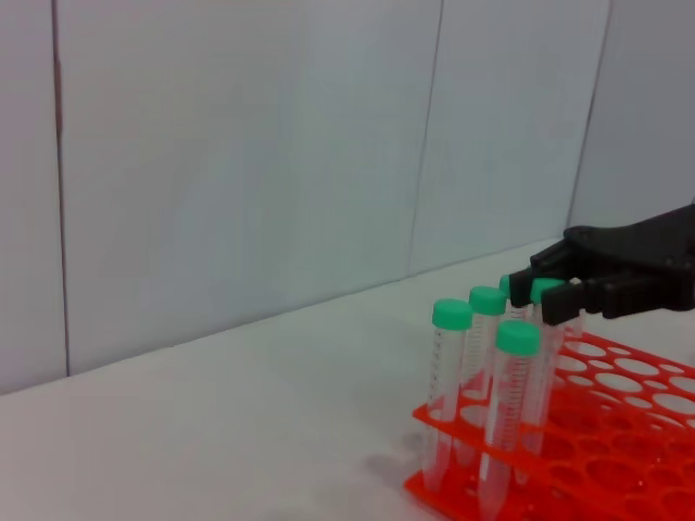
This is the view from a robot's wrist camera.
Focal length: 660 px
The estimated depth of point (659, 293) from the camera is 0.33 m.
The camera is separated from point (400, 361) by 0.54 m.
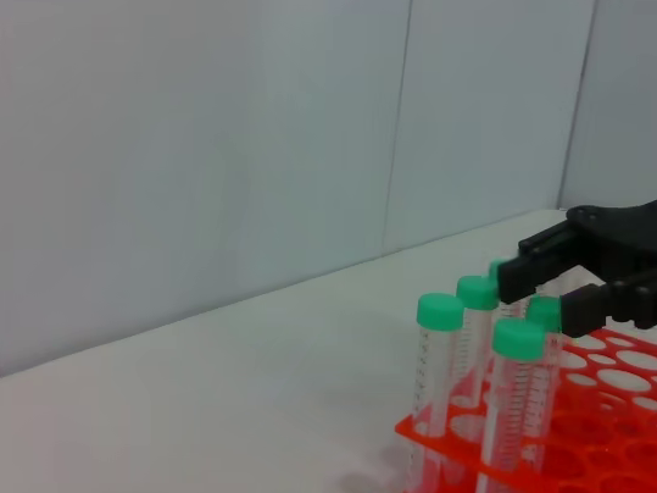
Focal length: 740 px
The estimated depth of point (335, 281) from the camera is 0.67 m.
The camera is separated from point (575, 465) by 0.34 m.
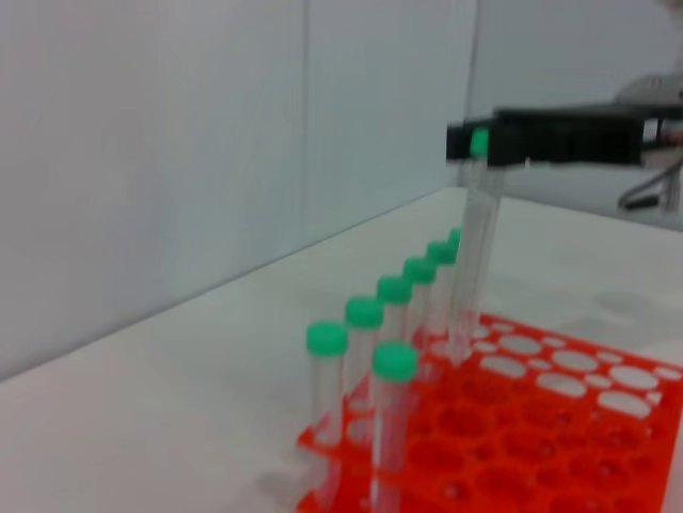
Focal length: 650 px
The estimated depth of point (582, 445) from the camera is 0.35 m.
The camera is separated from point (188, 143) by 0.55 m.
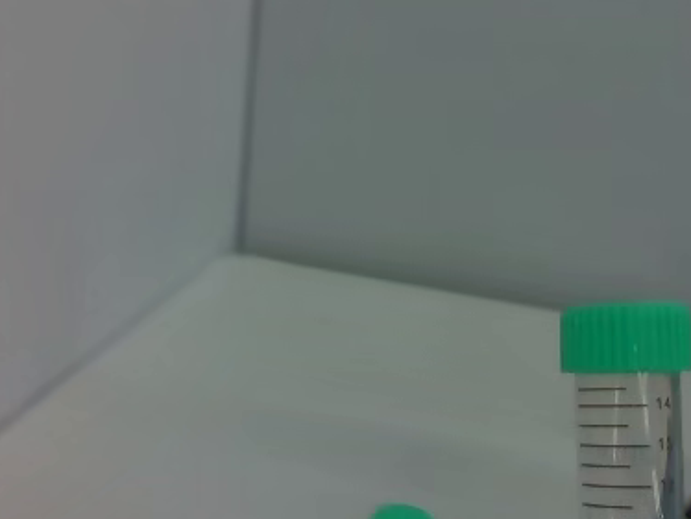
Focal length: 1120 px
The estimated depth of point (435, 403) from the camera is 0.67 m.
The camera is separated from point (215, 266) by 0.83 m.
